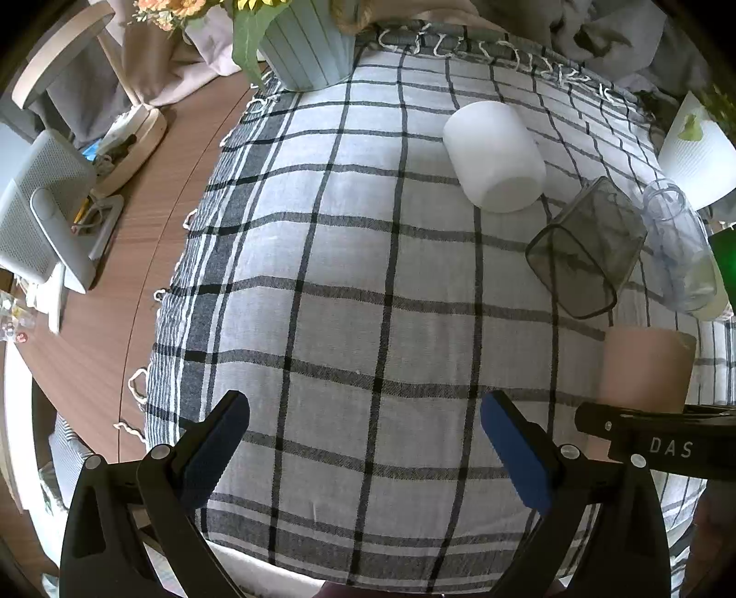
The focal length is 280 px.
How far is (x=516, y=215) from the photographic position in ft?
0.610

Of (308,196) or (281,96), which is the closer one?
(308,196)

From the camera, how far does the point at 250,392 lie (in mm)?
173

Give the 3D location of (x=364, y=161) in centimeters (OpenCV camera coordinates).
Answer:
(0.0, -12.6, 21.2)

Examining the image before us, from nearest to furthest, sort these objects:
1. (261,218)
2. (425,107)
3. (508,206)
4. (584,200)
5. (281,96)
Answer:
(584,200) < (508,206) < (261,218) < (425,107) < (281,96)

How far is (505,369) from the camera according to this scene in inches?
6.32

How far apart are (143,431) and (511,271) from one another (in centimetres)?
32.6

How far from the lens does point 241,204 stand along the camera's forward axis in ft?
0.700

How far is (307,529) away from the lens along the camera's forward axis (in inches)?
5.70

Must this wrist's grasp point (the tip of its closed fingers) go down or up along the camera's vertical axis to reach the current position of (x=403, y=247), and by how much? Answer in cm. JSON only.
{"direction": "up", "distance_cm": 7.9}

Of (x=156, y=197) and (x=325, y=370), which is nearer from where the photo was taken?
(x=325, y=370)

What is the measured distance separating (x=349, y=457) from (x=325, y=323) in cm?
8.6

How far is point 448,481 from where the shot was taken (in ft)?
0.480

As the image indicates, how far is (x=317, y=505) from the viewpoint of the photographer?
15.0 cm

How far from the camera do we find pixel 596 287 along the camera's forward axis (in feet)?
0.455

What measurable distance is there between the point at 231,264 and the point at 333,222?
0.085m

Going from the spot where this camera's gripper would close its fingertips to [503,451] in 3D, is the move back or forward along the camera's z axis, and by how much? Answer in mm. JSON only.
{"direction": "back", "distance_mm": 48}

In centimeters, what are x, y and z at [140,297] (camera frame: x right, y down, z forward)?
(-21.7, -1.5, 21.1)

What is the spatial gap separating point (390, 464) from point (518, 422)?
99 mm

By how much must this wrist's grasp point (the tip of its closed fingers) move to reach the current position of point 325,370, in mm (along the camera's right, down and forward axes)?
(-24, 1, 42)

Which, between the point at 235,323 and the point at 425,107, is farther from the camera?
the point at 425,107

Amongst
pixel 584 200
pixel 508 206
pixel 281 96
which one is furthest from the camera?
pixel 281 96

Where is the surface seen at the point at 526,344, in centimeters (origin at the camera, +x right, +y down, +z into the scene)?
(10.5, 2.1, 16.3)

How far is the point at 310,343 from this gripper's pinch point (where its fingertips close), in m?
0.060

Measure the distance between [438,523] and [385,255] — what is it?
7.17 inches

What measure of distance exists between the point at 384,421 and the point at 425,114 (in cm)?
27.2

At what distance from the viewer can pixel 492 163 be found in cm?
14.5
